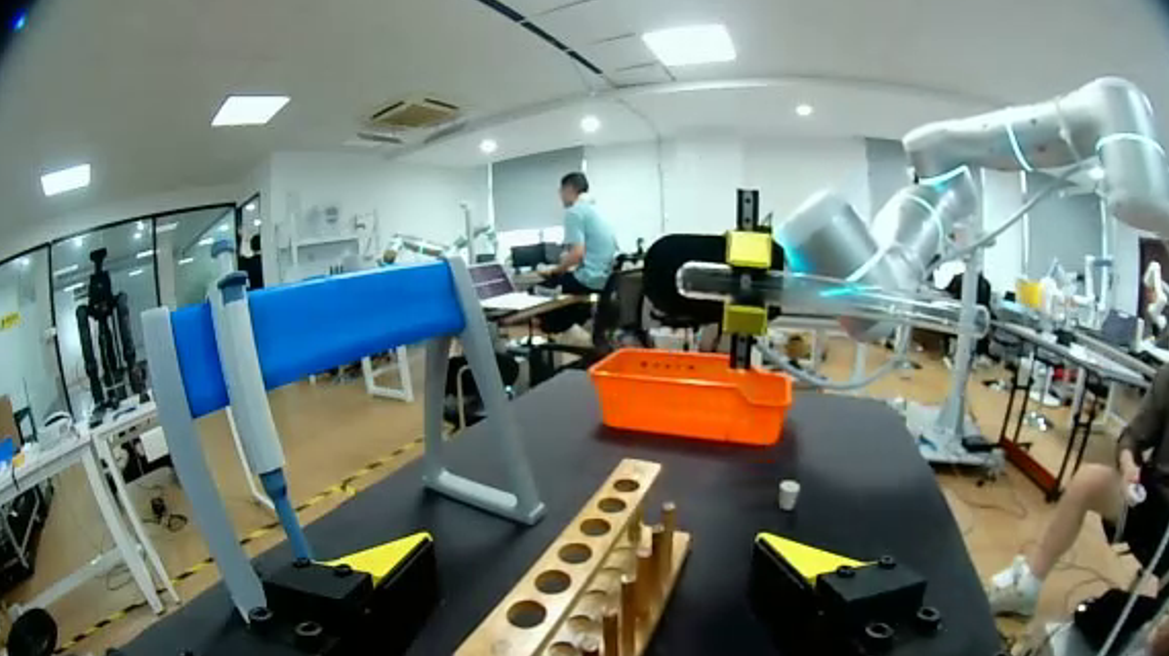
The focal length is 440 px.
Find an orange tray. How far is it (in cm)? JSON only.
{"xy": [696, 390], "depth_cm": 57.8}
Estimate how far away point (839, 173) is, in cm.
413.3
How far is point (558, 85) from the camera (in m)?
3.288
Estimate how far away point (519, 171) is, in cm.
574.9
